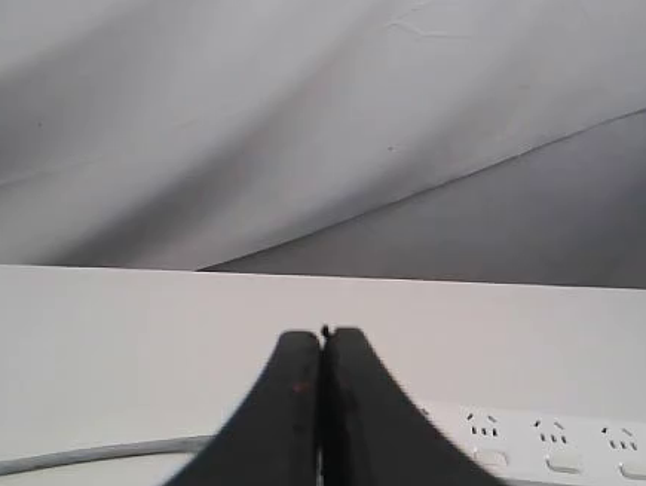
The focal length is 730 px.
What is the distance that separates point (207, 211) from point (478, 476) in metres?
0.824

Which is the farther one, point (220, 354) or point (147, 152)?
point (147, 152)

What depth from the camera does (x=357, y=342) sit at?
0.108m

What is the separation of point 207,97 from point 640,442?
57.1 centimetres

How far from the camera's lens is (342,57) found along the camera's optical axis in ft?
2.749

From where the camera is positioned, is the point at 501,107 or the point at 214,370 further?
the point at 501,107

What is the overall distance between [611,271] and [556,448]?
0.635 m

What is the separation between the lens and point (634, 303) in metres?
0.721

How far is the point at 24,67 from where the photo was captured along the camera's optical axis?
0.780 meters

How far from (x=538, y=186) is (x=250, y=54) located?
16.07 inches

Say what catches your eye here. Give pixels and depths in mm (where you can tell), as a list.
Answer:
- power strip [614,465]: 433 mm
- cord [21,465]

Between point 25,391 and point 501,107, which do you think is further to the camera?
point 501,107

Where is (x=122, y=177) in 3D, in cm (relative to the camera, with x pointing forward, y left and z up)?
(84.5, 23.3, 7.6)

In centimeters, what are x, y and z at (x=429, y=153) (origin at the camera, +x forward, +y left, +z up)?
(90.5, -13.3, 11.1)

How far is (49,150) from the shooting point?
2.681 feet

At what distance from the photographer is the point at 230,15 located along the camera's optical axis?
798mm

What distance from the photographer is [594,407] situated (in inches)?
21.25

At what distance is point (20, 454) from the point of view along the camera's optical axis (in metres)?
0.433
